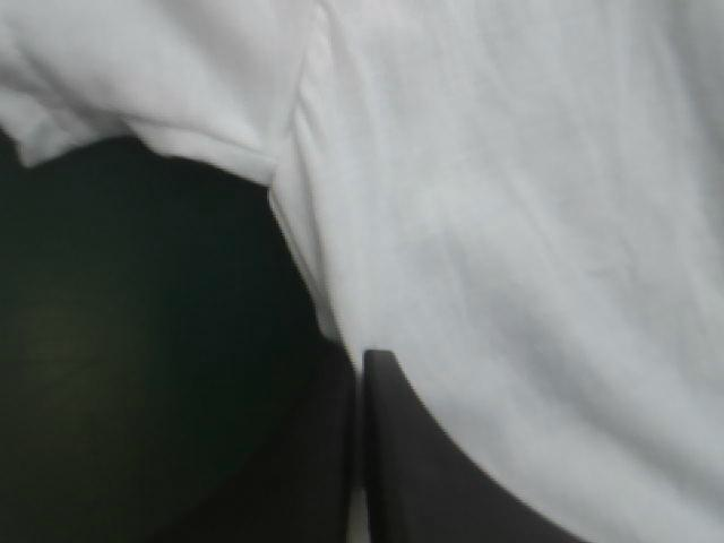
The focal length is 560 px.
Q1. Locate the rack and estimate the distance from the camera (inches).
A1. not in frame

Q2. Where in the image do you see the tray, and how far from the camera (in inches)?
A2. not in view

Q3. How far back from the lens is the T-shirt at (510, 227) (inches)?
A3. 5.5 in

